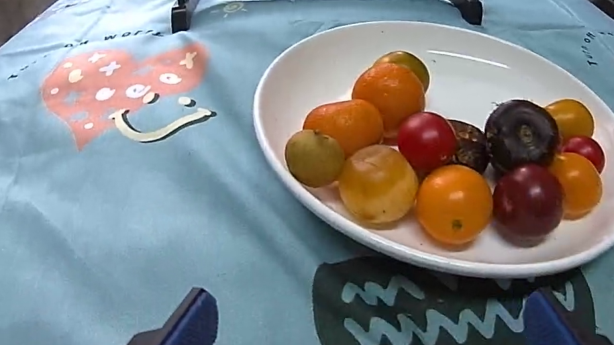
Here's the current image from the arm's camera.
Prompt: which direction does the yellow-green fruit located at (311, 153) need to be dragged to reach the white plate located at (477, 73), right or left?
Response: Right.

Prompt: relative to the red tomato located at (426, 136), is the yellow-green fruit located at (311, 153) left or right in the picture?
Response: Left.

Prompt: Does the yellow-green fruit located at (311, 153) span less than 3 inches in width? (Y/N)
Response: Y.

